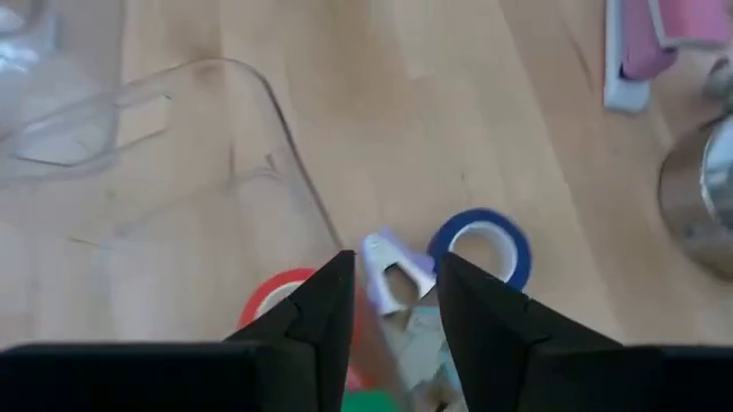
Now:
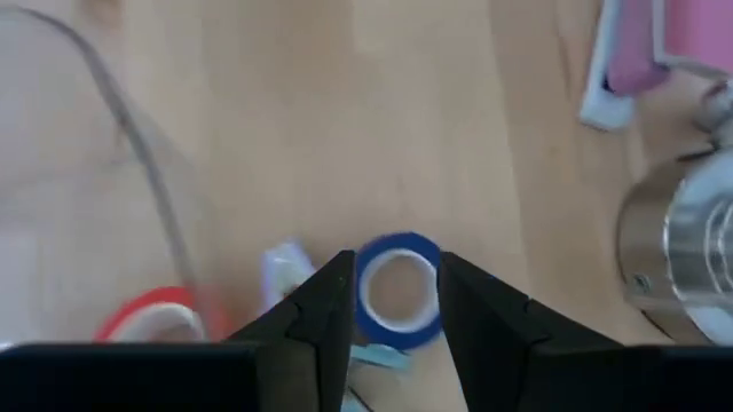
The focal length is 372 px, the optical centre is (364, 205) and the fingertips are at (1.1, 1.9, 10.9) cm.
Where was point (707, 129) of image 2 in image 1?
[720, 97]
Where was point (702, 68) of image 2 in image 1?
[700, 44]
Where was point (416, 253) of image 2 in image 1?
[491, 224]
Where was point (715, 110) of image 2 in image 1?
[723, 80]
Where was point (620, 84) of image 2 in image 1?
[634, 68]
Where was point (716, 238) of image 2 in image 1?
out of view
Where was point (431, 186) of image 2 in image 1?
[490, 173]
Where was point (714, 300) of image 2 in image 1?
out of view
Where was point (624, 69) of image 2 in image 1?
[635, 56]
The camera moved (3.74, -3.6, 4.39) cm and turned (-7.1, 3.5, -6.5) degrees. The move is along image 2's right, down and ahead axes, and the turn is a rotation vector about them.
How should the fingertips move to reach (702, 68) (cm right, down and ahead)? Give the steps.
In image 1: (700, 44)
Lens distortion: small
With the camera's turn undone = (700, 44) rotated by (7.1, -3.5, 6.5) degrees = (696, 36)
Parallax in y = 36 - 68 = -32 px
Pixels from centre = 36 - 205 = -169 px
Depth = (focal length × move down - pixels from centre × move ahead) / parallax = (372 × (-3.6) - (-169) × 4.39) / (-32) = (-1339.2 - (-741.91)) / (-32) = -597.29 / (-32) = 18.7 cm
Right of the camera ≈ 17.2 cm
Down from the camera ≈ -7.0 cm
From the fingertips = (right, down, depth) - fingertips = (17.2, -7.0, 18.7) - (1.1, 1.9, 10.9) = (16.1, -8.9, 7.8) cm
If I closed now, would that point be between the fingertips? no
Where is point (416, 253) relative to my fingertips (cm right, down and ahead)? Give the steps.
In image 1: (491, 224)
Lens distortion: small
With the camera's turn undone = (491, 224) rotated by (7.1, -3.5, 6.5) degrees = (466, 191)
Parallax in y = 191 - 253 = -62 px
Pixels from centre = 191 - 205 = -14 px
Depth = (focal length × move down - pixels from centre × move ahead) / parallax = (372 × (-3.6) - (-14) × 4.39) / (-62) = (-1339.2 - (-61.46)) / (-62) = -1277.74 / (-62) = 20.6 cm
Right of the camera = (x - centre x) × depth / focal length = (416 - 364) × 20.6 / 372 = 2.9 cm
Down from the camera = (y - centre y) × depth / focal length = (253 - 205) × 20.6 / 372 = 2.7 cm
From the fingertips = (right, down, depth) - fingertips = (2.9, 2.7, 20.6) - (1.1, 1.9, 10.9) = (1.8, 0.8, 9.7) cm
If I closed now, would that point be between the fingertips? no
